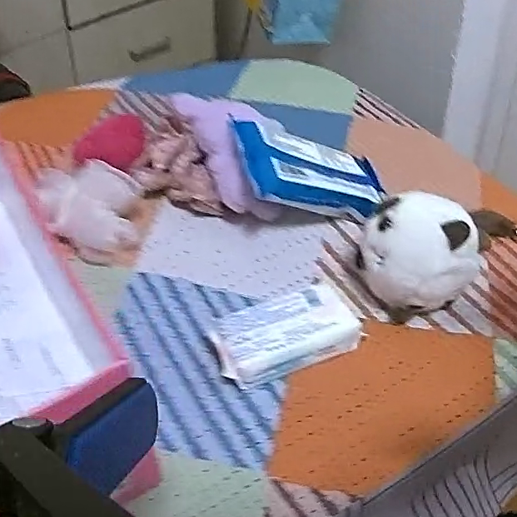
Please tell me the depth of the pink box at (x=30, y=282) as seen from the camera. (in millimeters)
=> 383 mm
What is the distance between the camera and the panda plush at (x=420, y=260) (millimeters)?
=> 364 mm
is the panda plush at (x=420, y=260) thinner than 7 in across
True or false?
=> true
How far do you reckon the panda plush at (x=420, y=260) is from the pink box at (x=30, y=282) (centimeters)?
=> 25.7 cm
